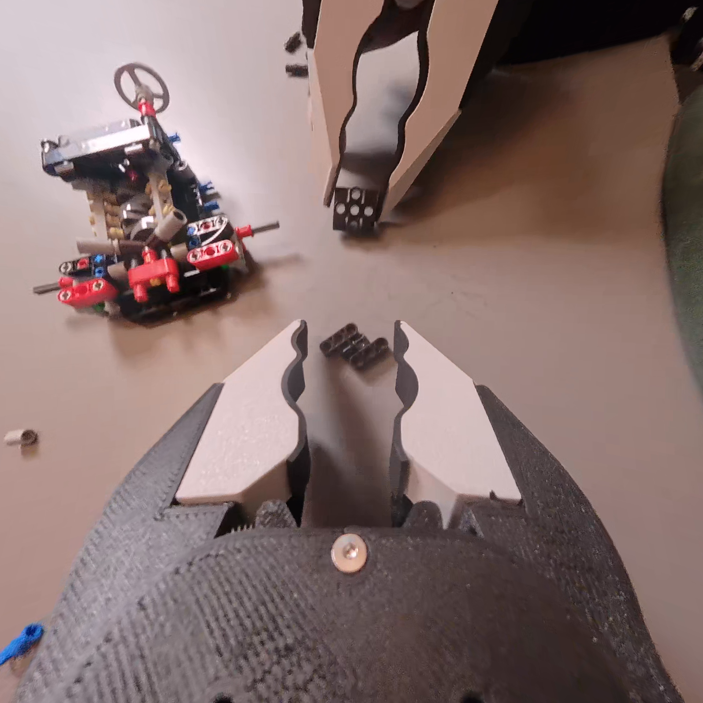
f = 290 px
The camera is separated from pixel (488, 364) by 16 centimeters.
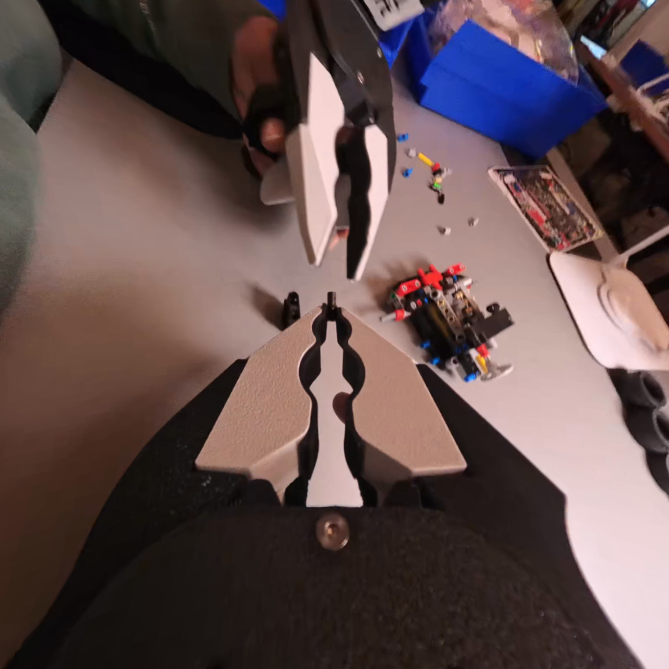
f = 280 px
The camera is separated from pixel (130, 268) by 19 centimeters.
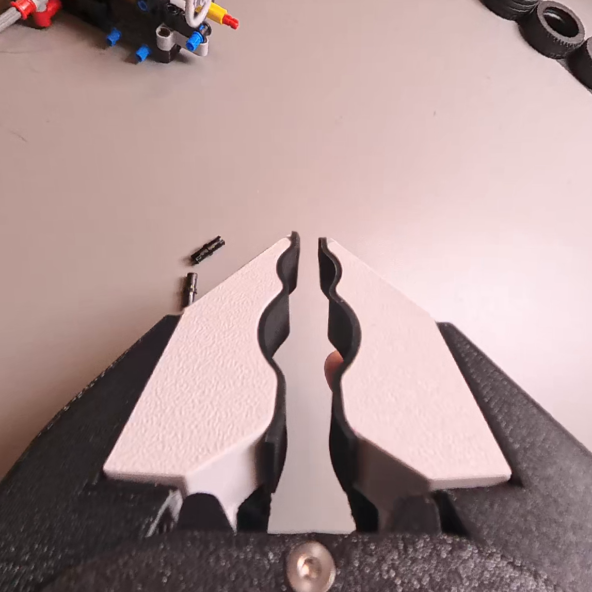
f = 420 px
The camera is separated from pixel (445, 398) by 8 centimeters.
